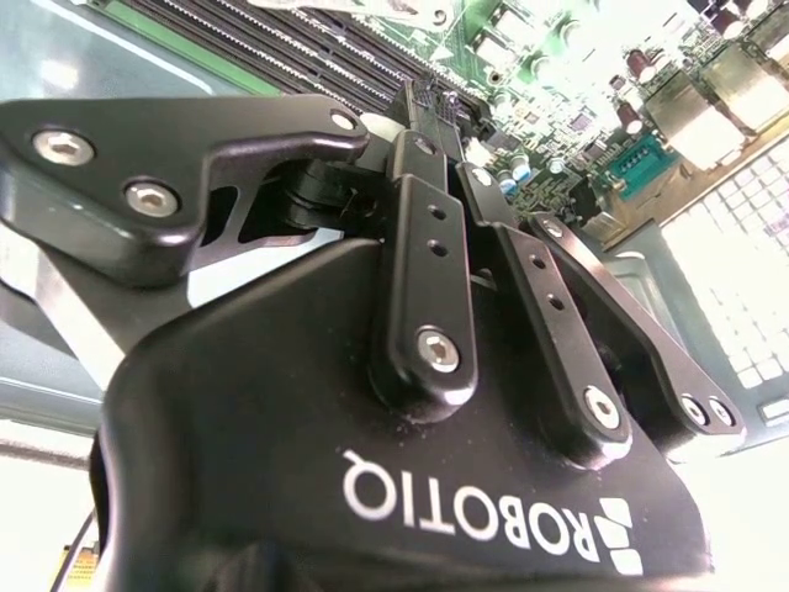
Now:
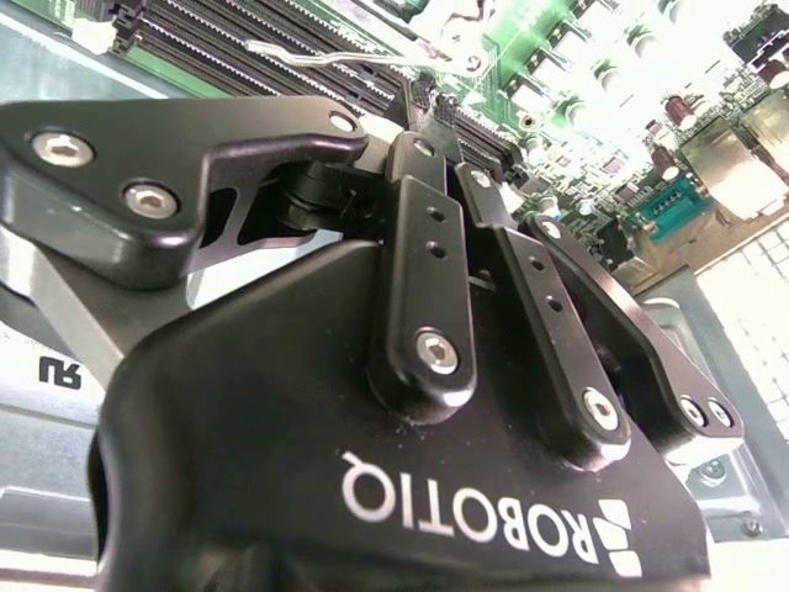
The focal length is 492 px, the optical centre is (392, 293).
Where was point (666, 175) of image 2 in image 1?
[630, 129]
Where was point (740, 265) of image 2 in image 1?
[701, 217]
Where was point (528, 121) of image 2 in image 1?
[495, 77]
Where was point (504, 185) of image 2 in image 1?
[475, 142]
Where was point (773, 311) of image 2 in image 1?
[729, 254]
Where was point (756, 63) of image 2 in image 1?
[708, 13]
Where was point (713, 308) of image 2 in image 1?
[675, 257]
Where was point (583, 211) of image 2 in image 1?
[554, 169]
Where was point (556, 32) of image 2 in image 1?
out of view
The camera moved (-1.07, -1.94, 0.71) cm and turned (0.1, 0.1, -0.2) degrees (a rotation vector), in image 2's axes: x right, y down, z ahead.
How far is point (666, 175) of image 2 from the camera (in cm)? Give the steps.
In image 1: (630, 129)
Lens distortion: small
Without the rotation = (630, 129) rotated by (-0.1, -0.1, 0.2) degrees = (629, 131)
Shift in y = 131 - 175 = -44 px
Pixels from centre = 131 - 293 = -162 px
Depth = (focal length * move down - pixels from centre * move ahead) / shift = (492 * (-1.94) - (-162) * 0.71) / (-44) = (-954.48 - (-115.02)) / (-44) = -839.46 / (-44) = 19.1 cm
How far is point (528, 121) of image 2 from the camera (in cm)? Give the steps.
In image 1: (495, 77)
Lens distortion: small
Without the rotation = (495, 77) rotated by (-0.1, -0.1, 0.2) degrees = (495, 78)
Shift in y = 78 - 121 = -43 px
Pixels from centre = 78 - 293 = -215 px
Depth = (focal length * move down - pixels from centre * move ahead) / shift = (492 * (-1.94) - (-215) * 0.71) / (-43) = (-954.48 - (-152.65)) / (-43) = -801.83 / (-43) = 18.6 cm
